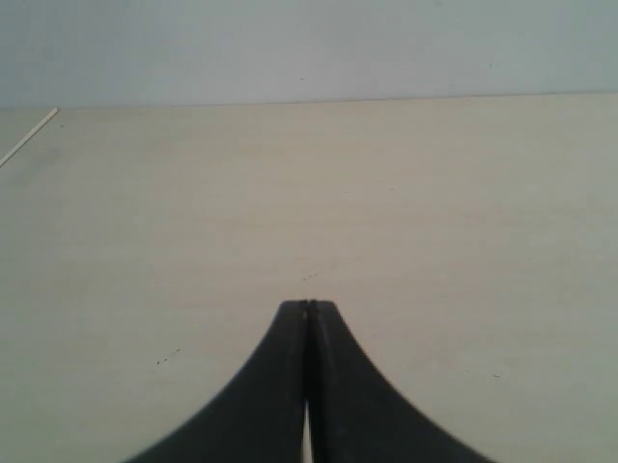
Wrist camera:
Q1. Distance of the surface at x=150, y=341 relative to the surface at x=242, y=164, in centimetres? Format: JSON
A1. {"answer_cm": 25}

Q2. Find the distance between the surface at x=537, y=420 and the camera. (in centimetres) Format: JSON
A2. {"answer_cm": 28}

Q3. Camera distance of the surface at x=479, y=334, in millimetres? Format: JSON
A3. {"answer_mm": 327}

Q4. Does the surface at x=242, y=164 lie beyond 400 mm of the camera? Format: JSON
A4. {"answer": true}

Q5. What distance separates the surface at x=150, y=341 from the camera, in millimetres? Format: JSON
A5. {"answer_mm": 336}

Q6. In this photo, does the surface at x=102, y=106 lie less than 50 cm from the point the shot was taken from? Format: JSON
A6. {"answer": false}

